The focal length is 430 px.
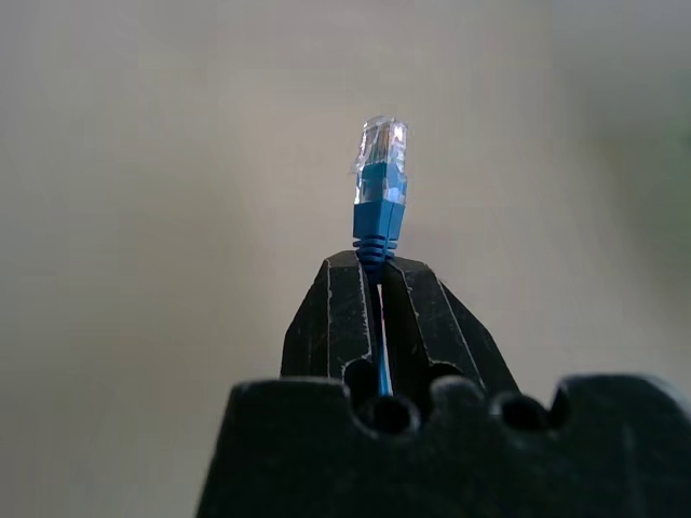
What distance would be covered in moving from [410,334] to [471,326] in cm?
1.0

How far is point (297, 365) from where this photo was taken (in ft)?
0.214

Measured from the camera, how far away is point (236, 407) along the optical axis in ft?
0.186

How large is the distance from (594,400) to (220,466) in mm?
49

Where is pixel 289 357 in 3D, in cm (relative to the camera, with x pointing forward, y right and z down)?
(6.8, -0.8, 1.6)

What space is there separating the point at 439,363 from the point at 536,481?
2.0 centimetres

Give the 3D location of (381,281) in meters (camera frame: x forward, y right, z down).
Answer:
(0.095, 0.009, 0.005)

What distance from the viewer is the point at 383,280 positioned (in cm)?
9.4

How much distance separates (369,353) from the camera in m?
0.065

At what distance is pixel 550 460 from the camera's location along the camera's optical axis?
50 mm

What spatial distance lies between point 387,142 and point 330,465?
79mm

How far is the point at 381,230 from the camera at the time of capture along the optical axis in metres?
0.097

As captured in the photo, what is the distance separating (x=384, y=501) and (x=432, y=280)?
0.145ft

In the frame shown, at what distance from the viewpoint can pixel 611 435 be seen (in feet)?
0.171

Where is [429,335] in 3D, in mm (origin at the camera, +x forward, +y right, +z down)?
(68, 14, 12)

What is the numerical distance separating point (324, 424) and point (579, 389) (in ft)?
0.116

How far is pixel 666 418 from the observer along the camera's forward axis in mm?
54

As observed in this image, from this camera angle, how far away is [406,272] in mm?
85
